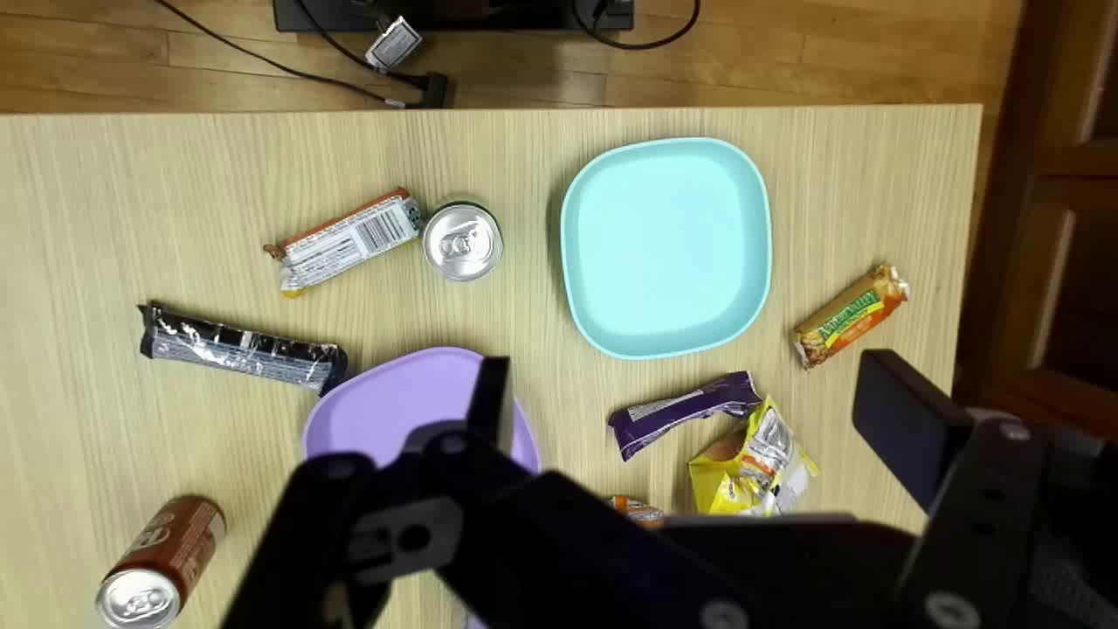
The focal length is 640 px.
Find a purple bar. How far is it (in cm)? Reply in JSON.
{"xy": [685, 411], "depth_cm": 57.5}
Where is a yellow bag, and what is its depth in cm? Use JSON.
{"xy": [742, 472], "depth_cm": 59.6}
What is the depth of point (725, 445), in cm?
61.3
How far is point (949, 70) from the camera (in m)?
1.375
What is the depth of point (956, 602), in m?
0.069
